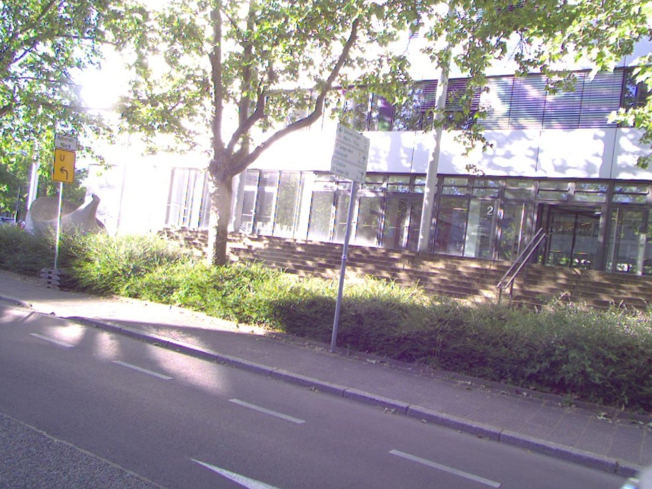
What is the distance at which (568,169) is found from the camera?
19785mm

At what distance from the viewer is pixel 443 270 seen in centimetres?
1667

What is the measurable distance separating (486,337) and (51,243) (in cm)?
1089

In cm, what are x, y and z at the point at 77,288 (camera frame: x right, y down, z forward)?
(-578, 98, 1309)

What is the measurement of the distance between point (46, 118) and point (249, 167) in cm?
1472

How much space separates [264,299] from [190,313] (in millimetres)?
1838

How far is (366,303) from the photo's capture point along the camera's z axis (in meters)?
9.87

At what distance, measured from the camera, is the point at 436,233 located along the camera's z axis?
2251cm

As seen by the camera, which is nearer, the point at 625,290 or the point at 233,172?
the point at 233,172

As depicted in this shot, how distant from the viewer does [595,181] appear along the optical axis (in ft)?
63.9

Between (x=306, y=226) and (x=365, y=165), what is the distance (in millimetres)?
17586

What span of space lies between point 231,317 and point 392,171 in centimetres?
1430

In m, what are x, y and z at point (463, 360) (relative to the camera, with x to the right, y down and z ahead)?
(2.08, 1.69, 8.34)

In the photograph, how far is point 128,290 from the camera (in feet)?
40.6

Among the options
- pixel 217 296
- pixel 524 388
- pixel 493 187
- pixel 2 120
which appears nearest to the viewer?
pixel 524 388

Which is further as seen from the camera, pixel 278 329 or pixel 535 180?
pixel 535 180

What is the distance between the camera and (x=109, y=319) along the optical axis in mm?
10003

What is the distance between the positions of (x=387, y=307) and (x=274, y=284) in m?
2.34

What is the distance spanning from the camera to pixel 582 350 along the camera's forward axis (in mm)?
7504

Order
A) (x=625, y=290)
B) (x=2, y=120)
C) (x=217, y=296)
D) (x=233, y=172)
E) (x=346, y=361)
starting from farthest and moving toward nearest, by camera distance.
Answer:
1. (x=2, y=120)
2. (x=625, y=290)
3. (x=233, y=172)
4. (x=217, y=296)
5. (x=346, y=361)

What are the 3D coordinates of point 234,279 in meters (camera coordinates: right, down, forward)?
(-1.88, 0.70, 11.55)

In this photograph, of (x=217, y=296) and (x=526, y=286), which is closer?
(x=217, y=296)

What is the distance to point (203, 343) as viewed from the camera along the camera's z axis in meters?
8.87
